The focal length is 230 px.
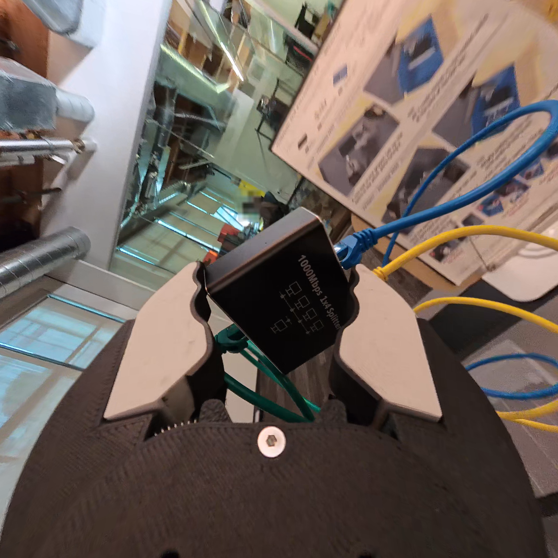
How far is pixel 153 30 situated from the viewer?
6.188 ft

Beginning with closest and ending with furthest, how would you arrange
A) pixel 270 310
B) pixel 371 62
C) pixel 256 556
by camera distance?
pixel 256 556, pixel 270 310, pixel 371 62

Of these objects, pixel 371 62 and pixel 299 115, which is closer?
pixel 371 62

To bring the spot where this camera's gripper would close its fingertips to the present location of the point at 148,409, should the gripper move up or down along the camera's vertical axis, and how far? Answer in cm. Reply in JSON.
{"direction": "down", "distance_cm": 4.2}

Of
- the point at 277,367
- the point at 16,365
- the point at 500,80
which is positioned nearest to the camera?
the point at 277,367

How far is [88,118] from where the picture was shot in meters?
2.126

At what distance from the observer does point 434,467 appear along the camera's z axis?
0.161ft

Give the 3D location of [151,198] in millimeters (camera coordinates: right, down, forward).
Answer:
(-2221, -1408, 4071)

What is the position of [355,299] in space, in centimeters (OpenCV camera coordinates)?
(3.1, 0.9, 9.7)

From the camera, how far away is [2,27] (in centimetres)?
184.9

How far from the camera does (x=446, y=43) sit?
303mm

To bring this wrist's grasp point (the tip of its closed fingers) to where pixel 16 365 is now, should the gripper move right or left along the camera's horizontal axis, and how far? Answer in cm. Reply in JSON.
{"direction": "left", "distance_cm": 243.4}

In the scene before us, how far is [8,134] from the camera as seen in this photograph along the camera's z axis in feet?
5.737

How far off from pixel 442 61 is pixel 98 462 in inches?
19.20

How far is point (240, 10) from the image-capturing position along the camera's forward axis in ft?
9.987

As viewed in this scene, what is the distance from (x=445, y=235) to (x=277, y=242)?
0.337 feet

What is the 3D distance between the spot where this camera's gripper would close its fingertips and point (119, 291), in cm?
352.6

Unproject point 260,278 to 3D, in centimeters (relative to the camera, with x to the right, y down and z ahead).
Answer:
(-0.9, 0.0, 11.5)

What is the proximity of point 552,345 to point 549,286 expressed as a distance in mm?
98

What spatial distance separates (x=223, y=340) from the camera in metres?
0.139

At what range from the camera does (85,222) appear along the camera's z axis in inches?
105.50

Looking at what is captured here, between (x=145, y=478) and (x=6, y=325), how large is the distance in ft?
11.800

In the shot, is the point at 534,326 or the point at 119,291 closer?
the point at 534,326

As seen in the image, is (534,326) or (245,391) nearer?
(245,391)

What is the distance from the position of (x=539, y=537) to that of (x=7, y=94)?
2.487 metres

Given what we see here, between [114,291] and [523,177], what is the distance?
364.8cm

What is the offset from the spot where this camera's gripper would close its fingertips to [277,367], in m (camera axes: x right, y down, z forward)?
(-0.001, 0.064, 0.000)
